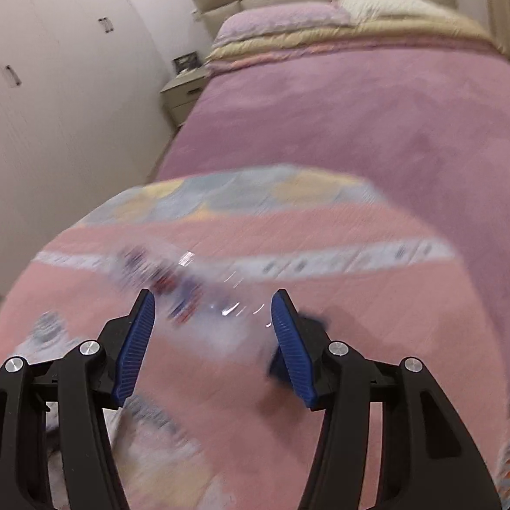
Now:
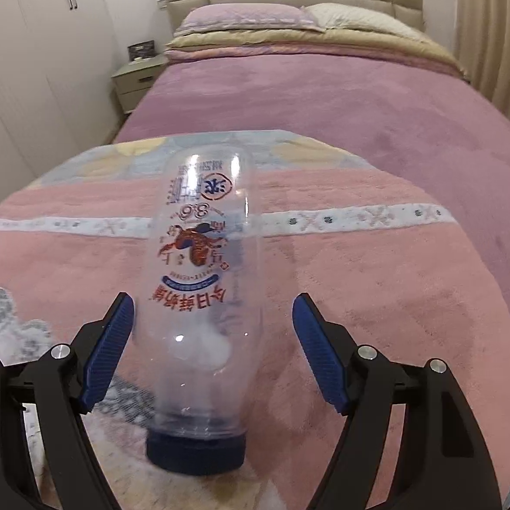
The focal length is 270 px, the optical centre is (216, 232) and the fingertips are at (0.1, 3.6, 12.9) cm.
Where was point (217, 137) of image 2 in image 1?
[225, 178]
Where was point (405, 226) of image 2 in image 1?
[380, 269]
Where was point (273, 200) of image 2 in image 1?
[258, 245]
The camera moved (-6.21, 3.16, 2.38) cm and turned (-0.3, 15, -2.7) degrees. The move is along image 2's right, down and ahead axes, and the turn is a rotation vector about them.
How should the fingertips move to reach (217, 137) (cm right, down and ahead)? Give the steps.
In image 1: (225, 178)
Lens distortion: small
With the camera's turn undone = (225, 178) rotated by (0.3, -15, 2.7) degrees = (156, 174)
Parallax in x = 156 - 217 = -61 px
Pixels from centre = 156 - 216 = -60 px
Depth = (focal length · move right - pixels from centre · move ahead) / parallax = (270 · (-6.21) - (-60) · 2.38) / (-61) = (-1676.7 - (-142.8)) / (-61) = -1533.9 / (-61) = 25.1 cm
Right of the camera ≈ 0.2 cm
Down from the camera ≈ -9.3 cm
From the fingertips = (right, down, depth) - fingertips = (0.2, -9.3, 25.1) - (0.1, 3.6, 12.9) = (0.1, -12.9, 12.2) cm
Is that point where the fingertips would close? no
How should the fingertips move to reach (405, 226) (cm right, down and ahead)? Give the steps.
In image 1: (380, 269)
Lens distortion: too large to triangulate
Depth ≈ 15.1 cm
Right of the camera ≈ 12.9 cm
Down from the camera ≈ -0.4 cm
From the fingertips = (right, down, depth) - fingertips = (12.9, -0.4, 15.1) - (0.1, 3.6, 12.9) = (12.8, -4.0, 2.2) cm
Is that point where the fingertips would close? no
